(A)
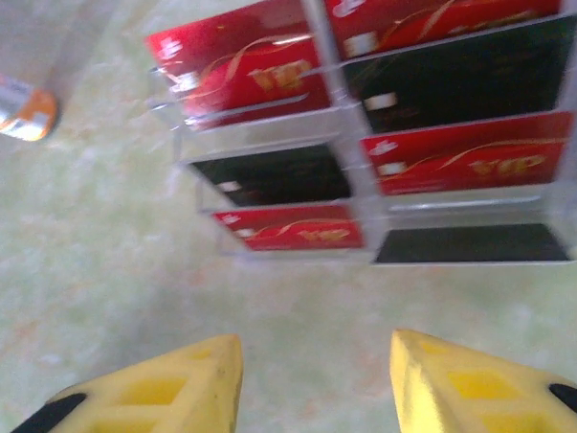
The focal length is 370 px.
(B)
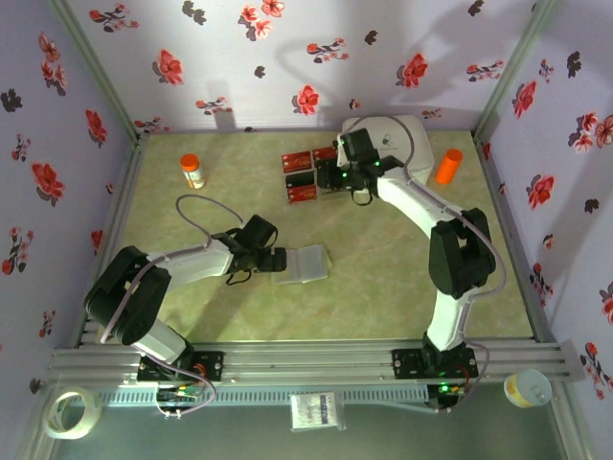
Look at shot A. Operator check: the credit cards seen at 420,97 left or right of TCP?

Right.

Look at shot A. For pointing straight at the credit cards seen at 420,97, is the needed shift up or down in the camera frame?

Up.

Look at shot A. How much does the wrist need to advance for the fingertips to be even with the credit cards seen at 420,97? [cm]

10.0 centimeters.

